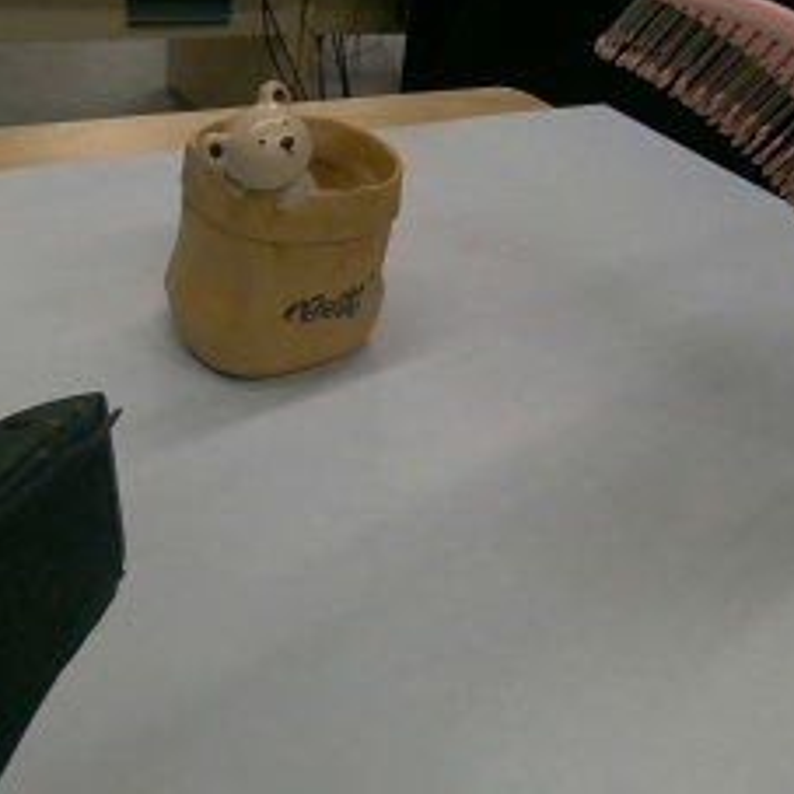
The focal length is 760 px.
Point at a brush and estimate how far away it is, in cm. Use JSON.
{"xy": [729, 50], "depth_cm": 20.7}
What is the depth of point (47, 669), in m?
0.07
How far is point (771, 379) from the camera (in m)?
0.36
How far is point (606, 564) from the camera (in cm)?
25.3
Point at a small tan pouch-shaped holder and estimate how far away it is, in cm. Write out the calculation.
Position in the image: (274, 288)
Edge pixels: (179, 231), (380, 263)
Span in the image = √((380 − 179)² + (263 − 231)²) = 204 px
True span ≈ 7.3 cm
Depth = focal length × true span ÷ span in the image = 760 × 7.3 ÷ 204 = 27.2 cm
